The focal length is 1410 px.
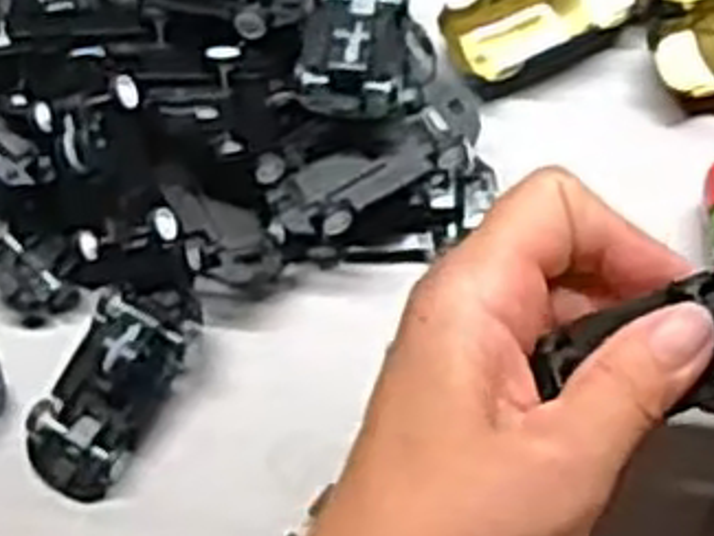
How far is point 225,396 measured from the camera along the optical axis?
41.2cm

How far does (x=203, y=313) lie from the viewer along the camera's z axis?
414mm

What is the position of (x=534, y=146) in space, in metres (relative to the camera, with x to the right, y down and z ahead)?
(0.055, -0.038, 0.432)

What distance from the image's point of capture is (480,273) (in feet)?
1.06

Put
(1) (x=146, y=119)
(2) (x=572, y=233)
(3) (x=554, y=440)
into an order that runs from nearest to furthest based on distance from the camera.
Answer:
(3) (x=554, y=440) → (2) (x=572, y=233) → (1) (x=146, y=119)

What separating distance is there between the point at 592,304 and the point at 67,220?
158mm

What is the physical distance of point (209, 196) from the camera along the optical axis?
421 millimetres

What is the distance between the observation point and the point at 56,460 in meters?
0.41

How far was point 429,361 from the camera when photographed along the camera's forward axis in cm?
31.4

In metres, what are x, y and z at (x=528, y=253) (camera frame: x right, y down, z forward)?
(0.040, -0.003, 0.327)

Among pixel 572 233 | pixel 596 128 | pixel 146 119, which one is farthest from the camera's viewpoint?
pixel 596 128

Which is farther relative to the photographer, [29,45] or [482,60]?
[482,60]

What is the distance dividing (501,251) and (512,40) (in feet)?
0.45

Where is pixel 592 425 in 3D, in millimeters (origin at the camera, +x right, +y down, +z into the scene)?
(52, 34, 308)

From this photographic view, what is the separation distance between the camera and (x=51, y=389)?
0.41 meters

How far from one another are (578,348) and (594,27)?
0.437ft

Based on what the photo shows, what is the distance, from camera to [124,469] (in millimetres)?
404

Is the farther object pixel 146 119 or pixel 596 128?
pixel 596 128

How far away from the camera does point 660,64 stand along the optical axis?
42.9 cm

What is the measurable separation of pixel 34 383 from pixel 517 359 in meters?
0.16

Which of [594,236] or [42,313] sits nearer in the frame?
[594,236]

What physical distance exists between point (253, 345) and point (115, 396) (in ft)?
0.14

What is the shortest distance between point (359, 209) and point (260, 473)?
0.263 feet
